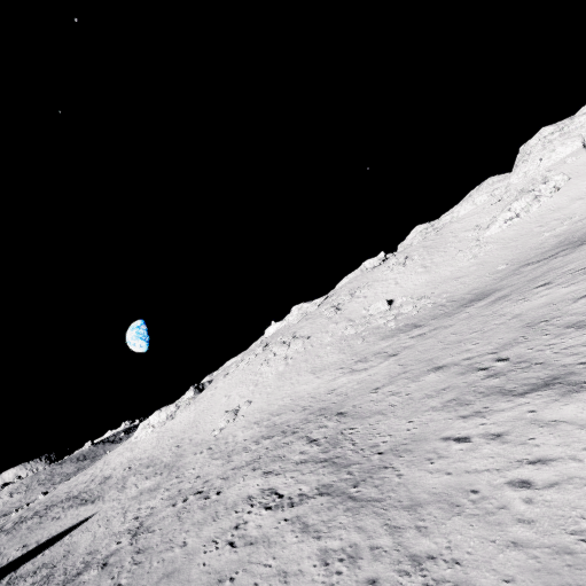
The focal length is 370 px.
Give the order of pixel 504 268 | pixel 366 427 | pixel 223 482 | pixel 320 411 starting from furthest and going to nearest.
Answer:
pixel 504 268, pixel 320 411, pixel 223 482, pixel 366 427

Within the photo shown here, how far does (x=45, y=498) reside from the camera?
58.9m

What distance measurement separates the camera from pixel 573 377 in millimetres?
13258

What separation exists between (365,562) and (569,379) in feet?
33.1

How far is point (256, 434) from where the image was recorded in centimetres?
3038

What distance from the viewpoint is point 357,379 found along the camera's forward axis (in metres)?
28.5

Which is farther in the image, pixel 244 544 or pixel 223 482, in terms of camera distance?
pixel 223 482

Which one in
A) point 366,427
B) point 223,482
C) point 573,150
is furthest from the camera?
point 573,150

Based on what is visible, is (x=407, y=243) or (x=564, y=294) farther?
(x=407, y=243)

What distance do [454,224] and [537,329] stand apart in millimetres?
44751

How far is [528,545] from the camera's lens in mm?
8133

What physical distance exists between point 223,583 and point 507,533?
9.62 metres

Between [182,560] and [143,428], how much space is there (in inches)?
1856

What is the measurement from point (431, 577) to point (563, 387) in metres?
8.76

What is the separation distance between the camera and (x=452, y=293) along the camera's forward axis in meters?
38.3

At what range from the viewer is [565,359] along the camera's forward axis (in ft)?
48.2

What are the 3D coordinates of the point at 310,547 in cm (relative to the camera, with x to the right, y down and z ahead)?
(60, 872, 1192)

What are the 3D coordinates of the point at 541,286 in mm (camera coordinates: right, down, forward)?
(16788, -359, 24197)

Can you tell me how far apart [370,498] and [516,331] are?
12.8m

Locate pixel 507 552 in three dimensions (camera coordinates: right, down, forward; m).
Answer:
(5.16, 6.25, 8.23)

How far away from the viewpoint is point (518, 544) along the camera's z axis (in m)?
8.27

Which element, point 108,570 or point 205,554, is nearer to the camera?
point 205,554

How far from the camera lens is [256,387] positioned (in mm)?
44016
